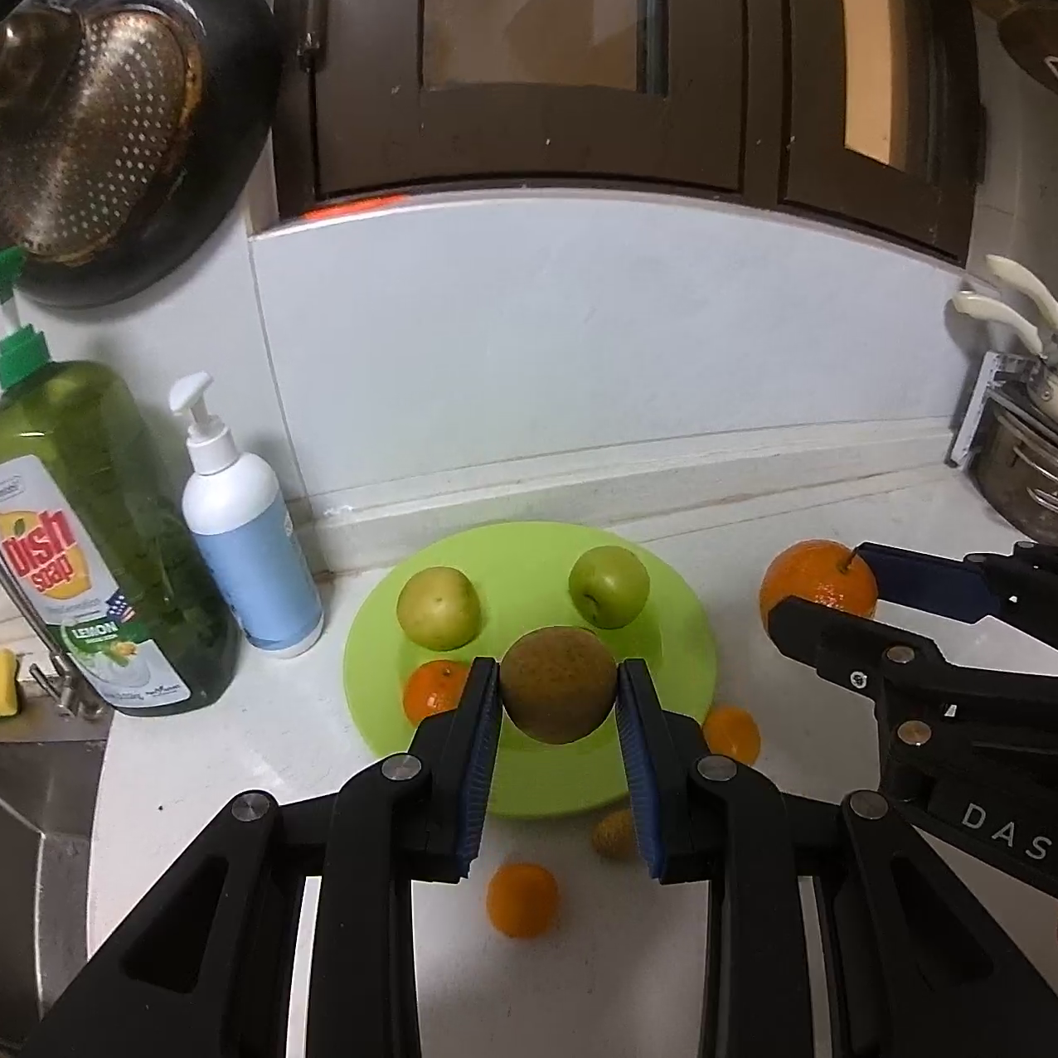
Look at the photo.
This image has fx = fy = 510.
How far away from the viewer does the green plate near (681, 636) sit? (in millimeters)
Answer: Roughly 300 mm
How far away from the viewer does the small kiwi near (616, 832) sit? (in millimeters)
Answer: Roughly 201 mm
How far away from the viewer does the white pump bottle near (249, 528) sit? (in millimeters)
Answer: Roughly 235 mm
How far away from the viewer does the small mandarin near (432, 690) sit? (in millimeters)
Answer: Roughly 241 mm
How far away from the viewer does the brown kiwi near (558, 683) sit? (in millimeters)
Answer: Roughly 107 mm
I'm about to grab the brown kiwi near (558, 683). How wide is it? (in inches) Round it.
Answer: Roughly 1 in
